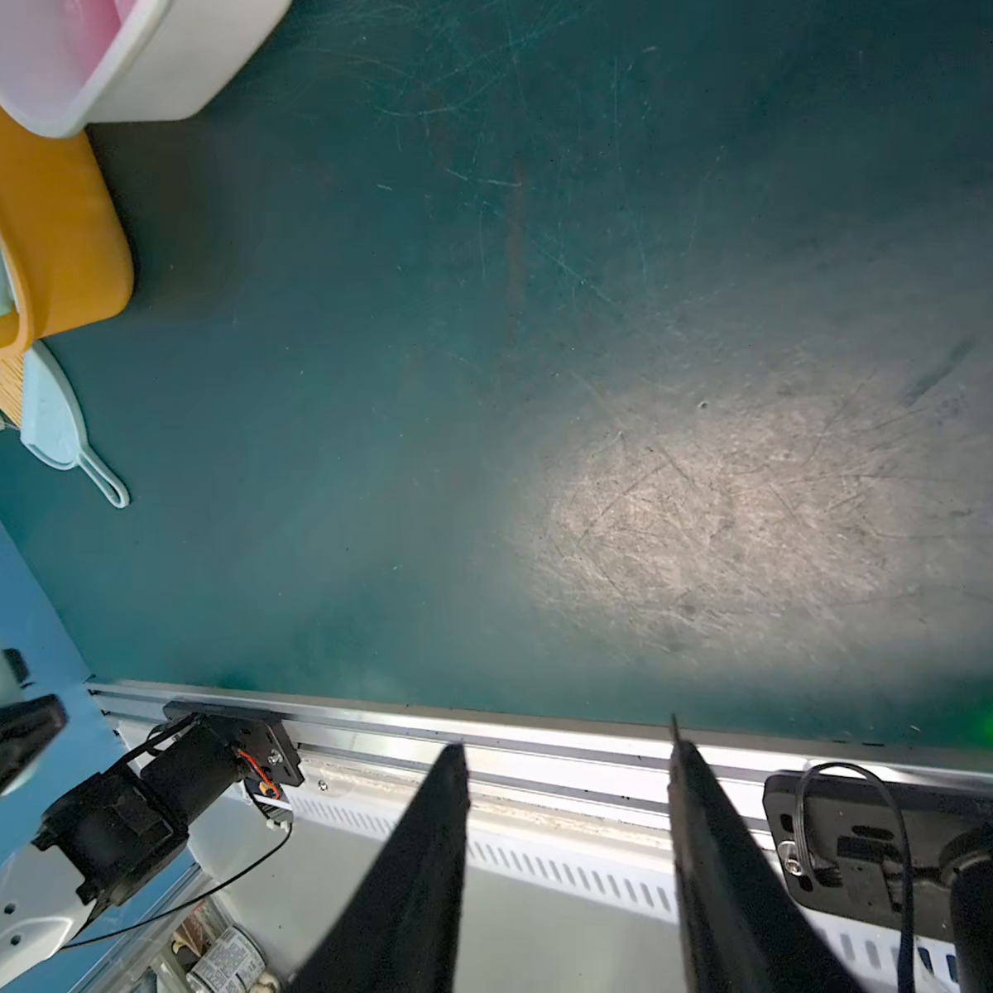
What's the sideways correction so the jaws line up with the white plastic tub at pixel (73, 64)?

With respect to the gripper tips, the lateral displacement of the white plastic tub at pixel (73, 64) is 21.0 cm to the left.

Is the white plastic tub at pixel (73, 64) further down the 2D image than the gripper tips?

No.

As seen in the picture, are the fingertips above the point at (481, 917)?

Yes.

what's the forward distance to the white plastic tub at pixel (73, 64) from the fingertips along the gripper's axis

The approach-axis offset between the TCP and the white plastic tub at pixel (73, 64) is 22.3 cm.

